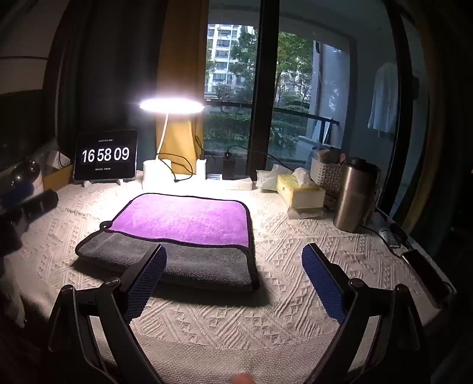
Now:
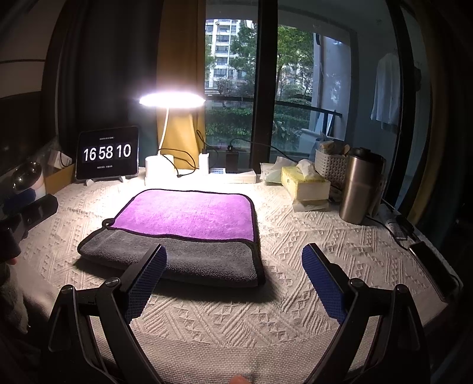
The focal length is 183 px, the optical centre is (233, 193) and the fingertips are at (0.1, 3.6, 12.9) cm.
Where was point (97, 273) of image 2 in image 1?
[95, 275]
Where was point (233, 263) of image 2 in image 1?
[229, 269]
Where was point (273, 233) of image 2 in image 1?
[267, 239]
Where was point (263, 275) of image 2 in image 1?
[257, 281]
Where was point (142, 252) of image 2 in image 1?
[140, 255]
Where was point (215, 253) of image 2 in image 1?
[211, 258]
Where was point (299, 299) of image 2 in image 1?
[292, 304]
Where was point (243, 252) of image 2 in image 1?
[239, 257]
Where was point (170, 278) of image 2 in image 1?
[167, 281]
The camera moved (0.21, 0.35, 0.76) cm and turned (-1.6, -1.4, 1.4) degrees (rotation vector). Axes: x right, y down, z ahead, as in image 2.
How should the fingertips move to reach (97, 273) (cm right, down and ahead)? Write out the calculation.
In image 1: (95, 275)
Lens distortion: too large to triangulate
Estimated depth ≈ 19.8 cm
Right of the camera ≈ -20.5 cm
Down from the camera ≈ 12.2 cm
Offset = (right, down, depth) − fingertips = (-20.5, 12.2, 19.8) − (0.1, 3.6, 12.9) = (-20.6, 8.6, 6.9) cm
Between the fingers? no
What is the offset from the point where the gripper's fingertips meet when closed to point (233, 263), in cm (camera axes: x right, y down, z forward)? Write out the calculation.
In image 1: (229, 269)
Lens distortion: small
Corrected for the turn = (229, 269) rotated by (1.6, 1.4, -1.4) degrees = (235, 263)
Parallax in x = 235 − 233 = 2 px, too small to triangulate
Estimated depth ≈ 23.1 cm
Right of the camera ≈ 0.0 cm
Down from the camera ≈ 9.4 cm
Offset = (right, down, depth) − fingertips = (0.0, 9.4, 23.1) − (0.1, 3.6, 12.9) = (-0.1, 5.8, 10.2) cm
Between the fingers? no
